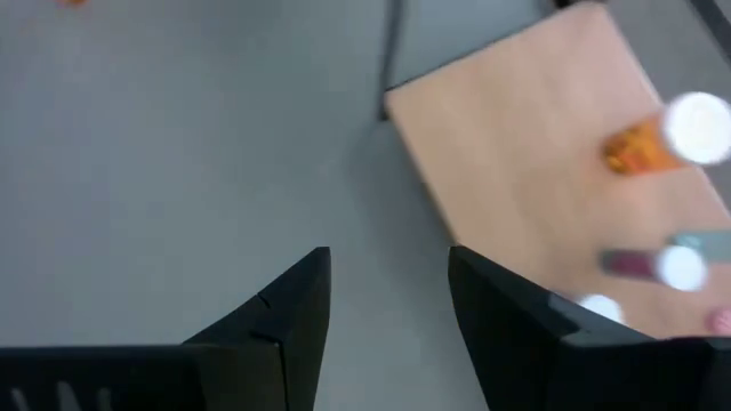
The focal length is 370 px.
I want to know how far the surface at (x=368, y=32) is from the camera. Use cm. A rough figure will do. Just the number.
35
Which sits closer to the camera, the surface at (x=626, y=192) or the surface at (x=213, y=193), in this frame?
surface at (x=626, y=192)
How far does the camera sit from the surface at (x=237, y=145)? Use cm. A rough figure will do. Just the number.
34
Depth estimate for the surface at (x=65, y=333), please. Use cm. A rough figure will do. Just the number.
32
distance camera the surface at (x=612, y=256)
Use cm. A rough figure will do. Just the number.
27
